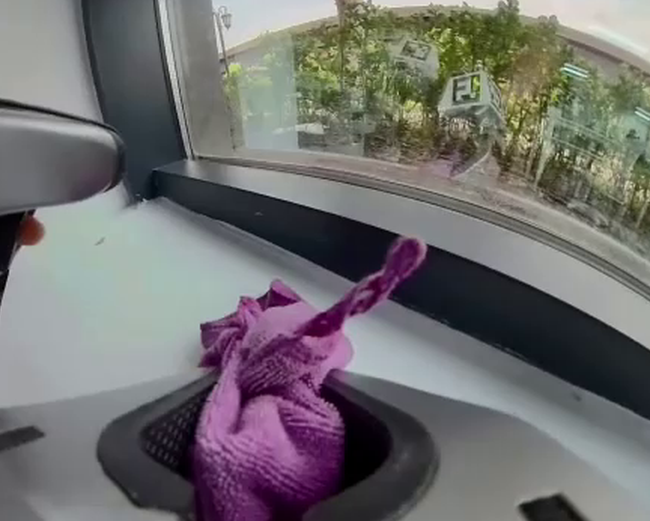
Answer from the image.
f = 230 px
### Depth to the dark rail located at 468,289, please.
Maybe 131 mm.

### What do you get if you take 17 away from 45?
Taking 17 away from 45 leaves 28.

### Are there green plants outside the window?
Yes, leafy greenery

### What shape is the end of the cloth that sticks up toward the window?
A thin, twisted strand

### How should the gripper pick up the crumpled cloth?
Pinch a raised fold of the fabric firmly and lift it slowly so it doesn't slip.

